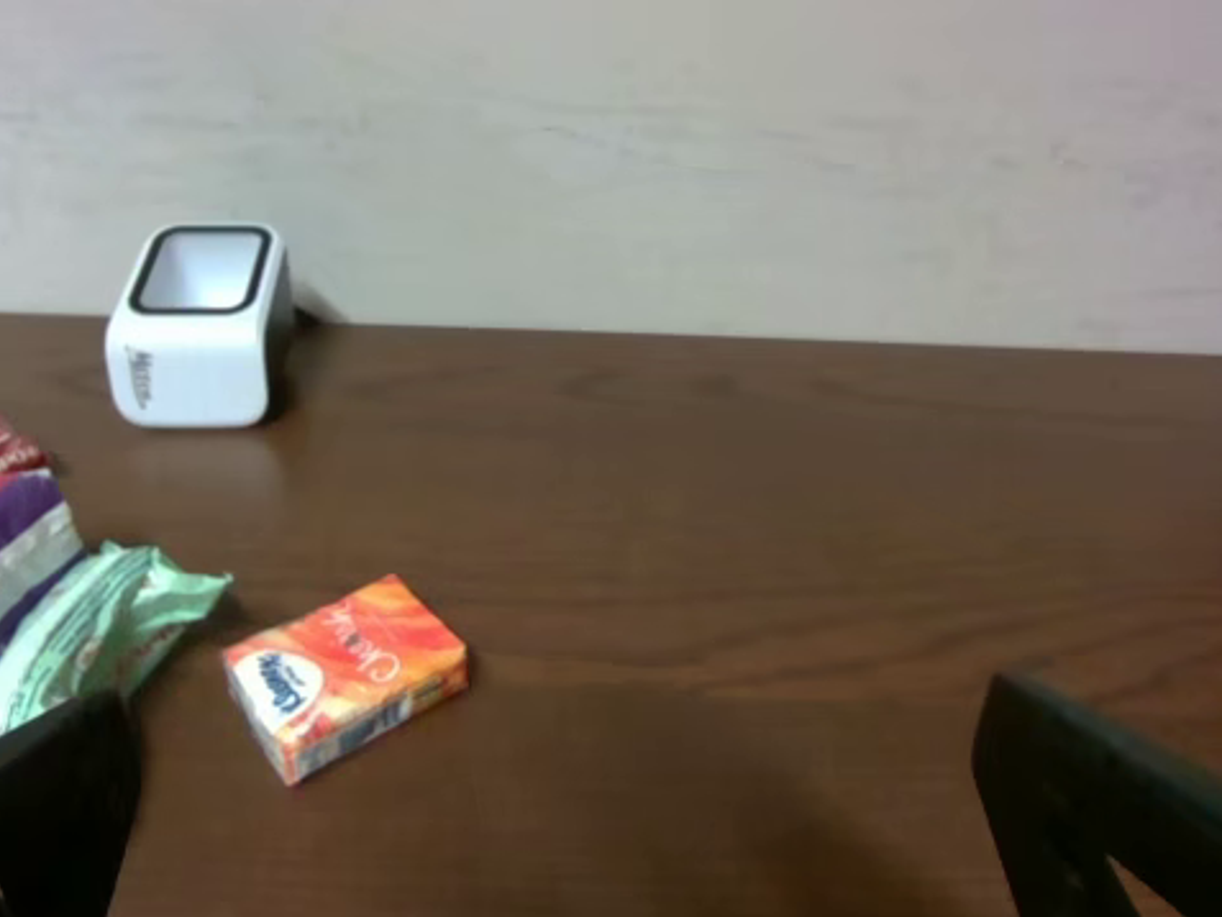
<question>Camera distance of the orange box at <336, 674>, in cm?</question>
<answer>28.6 centimetres</answer>
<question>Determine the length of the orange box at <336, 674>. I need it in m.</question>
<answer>0.073 metres</answer>
